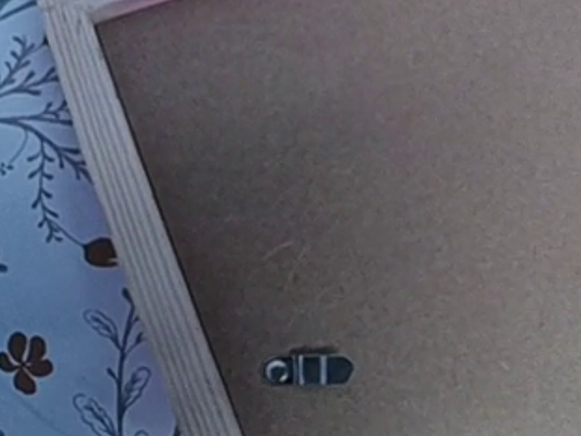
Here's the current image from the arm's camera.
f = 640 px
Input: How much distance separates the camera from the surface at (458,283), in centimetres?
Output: Relative to the camera, the surface at (458,283) sits at a depth of 17.7 cm.
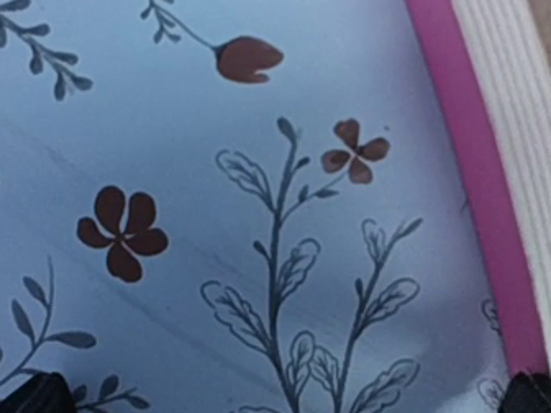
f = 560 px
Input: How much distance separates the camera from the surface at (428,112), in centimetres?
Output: Relative to the camera, the surface at (428,112) sits at a depth of 10.3 cm.
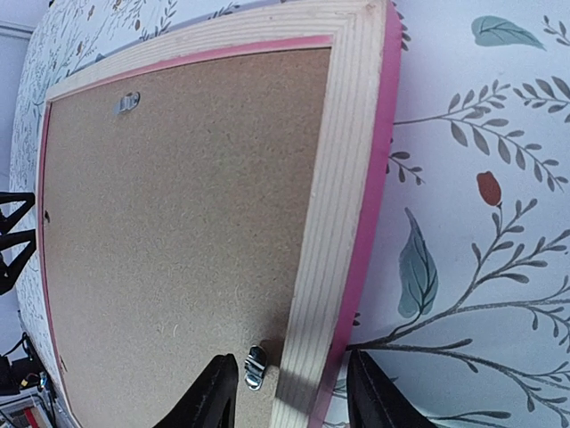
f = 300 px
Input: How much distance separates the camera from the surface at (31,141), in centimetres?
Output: Relative to the camera, the surface at (31,141) sits at a depth of 33.6 cm.
